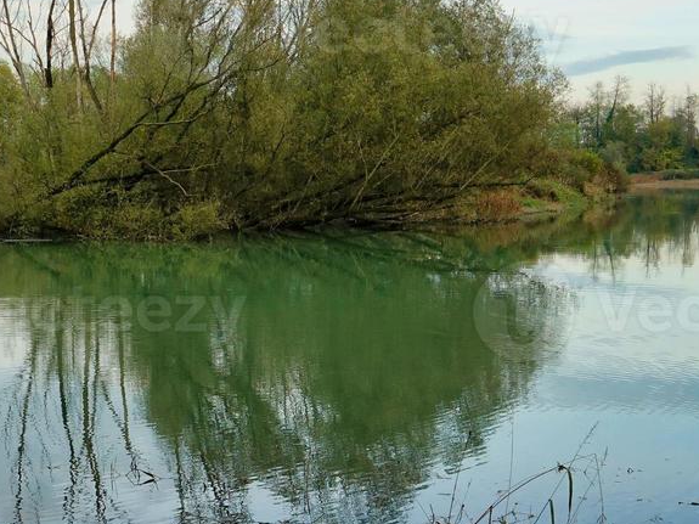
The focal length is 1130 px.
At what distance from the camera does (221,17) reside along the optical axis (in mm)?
27571

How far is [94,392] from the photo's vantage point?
8998mm

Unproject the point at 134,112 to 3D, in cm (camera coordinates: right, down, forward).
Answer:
(-454, -313, 2395)

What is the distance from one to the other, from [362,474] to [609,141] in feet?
251

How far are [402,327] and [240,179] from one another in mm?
14925

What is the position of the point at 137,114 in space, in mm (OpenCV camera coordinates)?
(-4450, -3071, 23856)

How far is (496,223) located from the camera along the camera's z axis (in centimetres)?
3510

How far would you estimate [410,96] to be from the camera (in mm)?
27893

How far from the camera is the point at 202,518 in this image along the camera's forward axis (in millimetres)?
5847

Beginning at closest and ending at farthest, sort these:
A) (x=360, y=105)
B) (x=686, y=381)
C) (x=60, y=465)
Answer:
(x=60, y=465) → (x=686, y=381) → (x=360, y=105)

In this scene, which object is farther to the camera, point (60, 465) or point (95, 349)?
point (95, 349)

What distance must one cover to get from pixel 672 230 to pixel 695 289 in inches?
597

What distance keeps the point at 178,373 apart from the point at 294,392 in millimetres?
1231

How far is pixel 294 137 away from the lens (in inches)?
1065

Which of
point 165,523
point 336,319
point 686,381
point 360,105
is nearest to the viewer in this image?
point 165,523

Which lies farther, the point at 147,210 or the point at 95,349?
the point at 147,210

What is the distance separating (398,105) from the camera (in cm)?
2749

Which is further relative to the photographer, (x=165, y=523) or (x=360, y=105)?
(x=360, y=105)

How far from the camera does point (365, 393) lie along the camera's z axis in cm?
897

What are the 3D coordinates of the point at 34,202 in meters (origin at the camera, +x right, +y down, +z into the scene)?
(-6.74, -1.27, 24.04)

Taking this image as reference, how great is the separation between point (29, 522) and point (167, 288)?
1055 cm

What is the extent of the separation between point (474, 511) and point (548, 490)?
59 cm

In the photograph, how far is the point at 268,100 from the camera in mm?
26044
